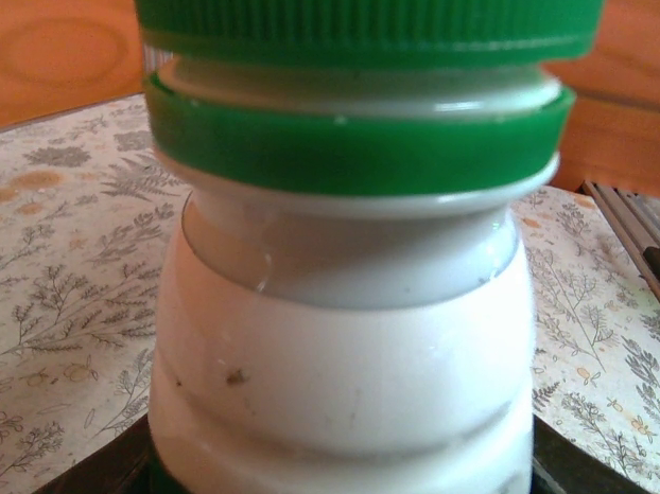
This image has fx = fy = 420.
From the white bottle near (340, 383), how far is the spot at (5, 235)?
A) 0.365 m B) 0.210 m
A) 0.365 m
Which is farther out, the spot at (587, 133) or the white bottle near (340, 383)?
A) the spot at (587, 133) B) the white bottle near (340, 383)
A) the spot at (587, 133)
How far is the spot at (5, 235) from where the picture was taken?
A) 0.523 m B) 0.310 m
B) 0.310 m
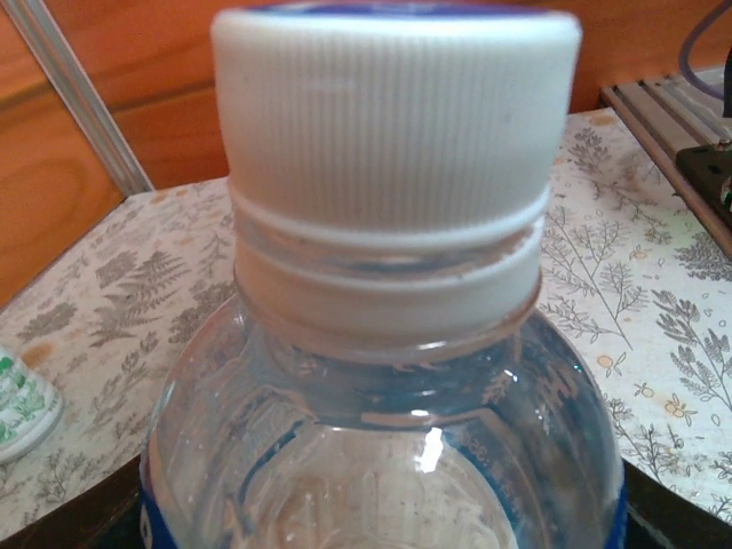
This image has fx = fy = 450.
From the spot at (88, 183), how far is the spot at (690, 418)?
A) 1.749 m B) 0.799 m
B) 0.799 m
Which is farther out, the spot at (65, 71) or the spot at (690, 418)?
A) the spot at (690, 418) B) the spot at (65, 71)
B) the spot at (65, 71)
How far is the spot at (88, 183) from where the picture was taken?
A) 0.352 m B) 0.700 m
B) 0.700 m
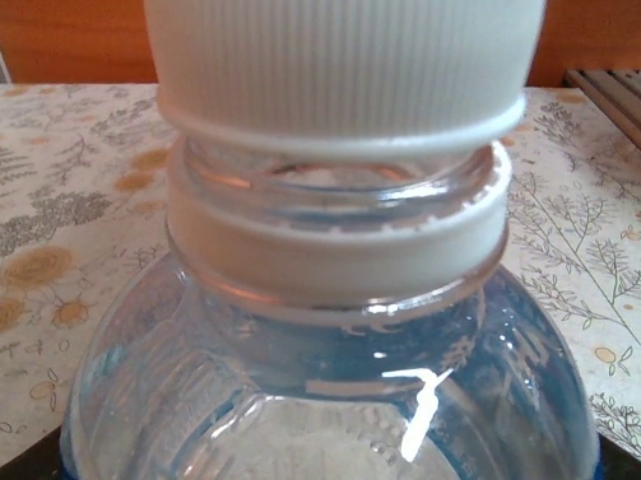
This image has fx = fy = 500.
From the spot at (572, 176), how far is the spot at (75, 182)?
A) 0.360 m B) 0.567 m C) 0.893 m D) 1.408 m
A) 0.360 m
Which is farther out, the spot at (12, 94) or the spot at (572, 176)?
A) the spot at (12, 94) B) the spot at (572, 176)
A) the spot at (12, 94)
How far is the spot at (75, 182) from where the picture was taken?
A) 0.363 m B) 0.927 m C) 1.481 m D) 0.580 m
A) 0.363 m
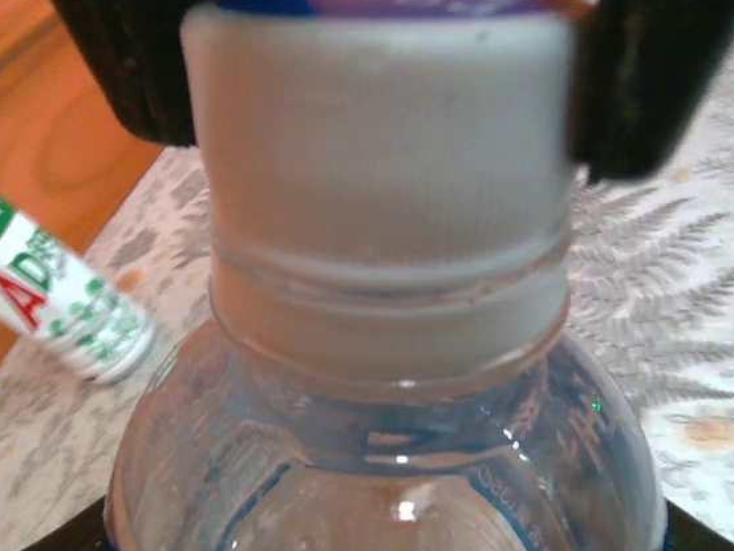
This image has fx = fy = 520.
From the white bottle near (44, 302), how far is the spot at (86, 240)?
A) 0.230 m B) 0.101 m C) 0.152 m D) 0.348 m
D) 0.348 m
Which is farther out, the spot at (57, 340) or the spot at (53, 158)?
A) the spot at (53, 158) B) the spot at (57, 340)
A) the spot at (53, 158)
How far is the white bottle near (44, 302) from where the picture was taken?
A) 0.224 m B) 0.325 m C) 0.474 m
B) 0.325 m
